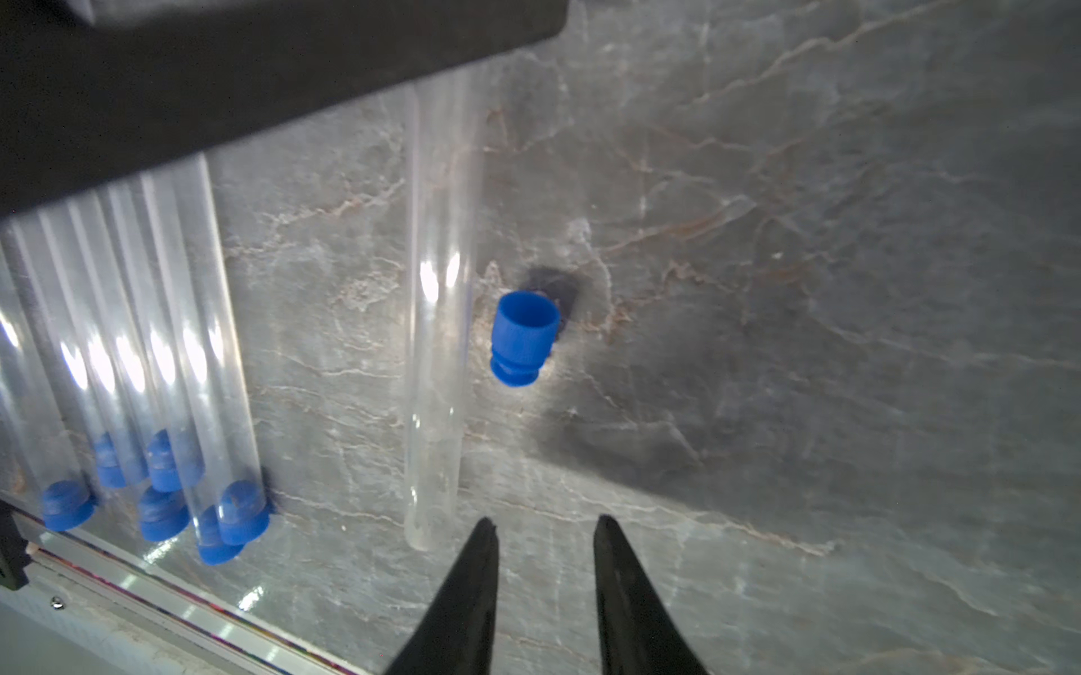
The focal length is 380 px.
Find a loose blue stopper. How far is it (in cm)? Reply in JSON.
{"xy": [522, 338], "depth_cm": 8.5}
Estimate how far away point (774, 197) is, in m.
0.078
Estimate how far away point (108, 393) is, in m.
0.155
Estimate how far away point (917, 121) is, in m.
0.069
